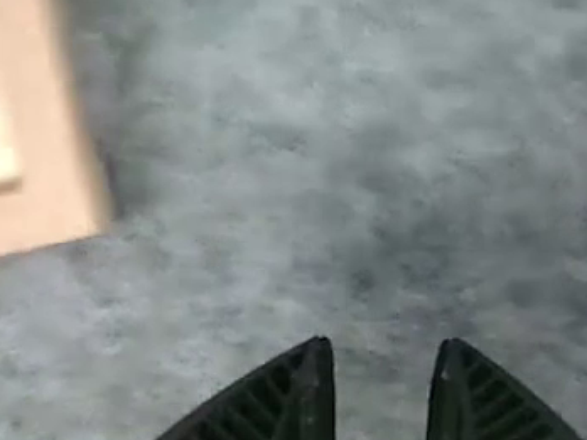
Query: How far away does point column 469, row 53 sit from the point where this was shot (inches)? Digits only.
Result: 5.3
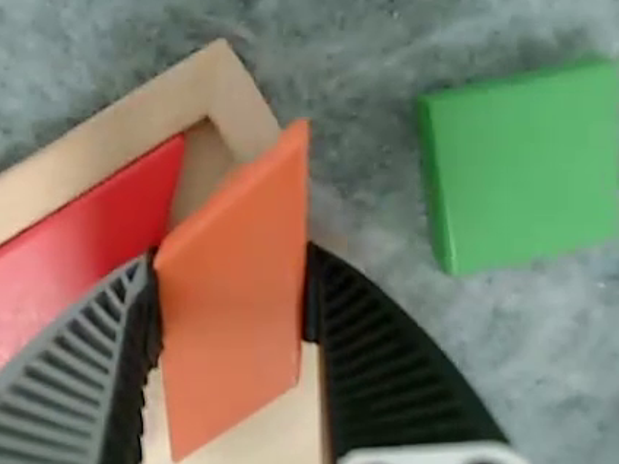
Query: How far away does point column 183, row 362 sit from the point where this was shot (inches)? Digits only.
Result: 5.0
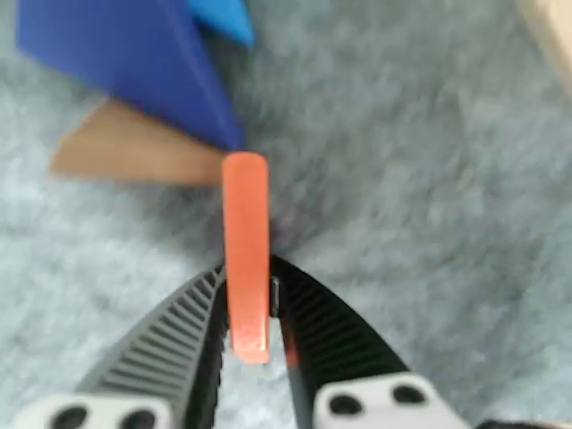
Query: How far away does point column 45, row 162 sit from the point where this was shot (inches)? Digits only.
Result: 4.2
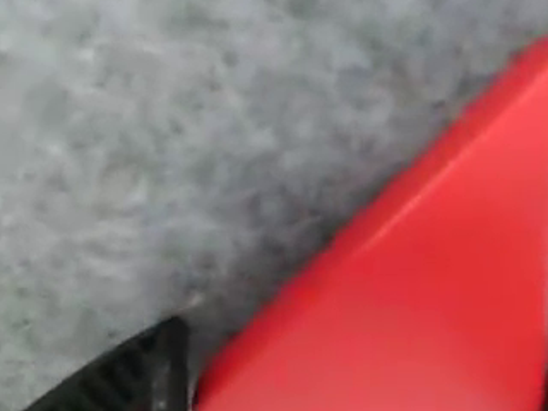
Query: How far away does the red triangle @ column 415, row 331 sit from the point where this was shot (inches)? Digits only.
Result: 4.5
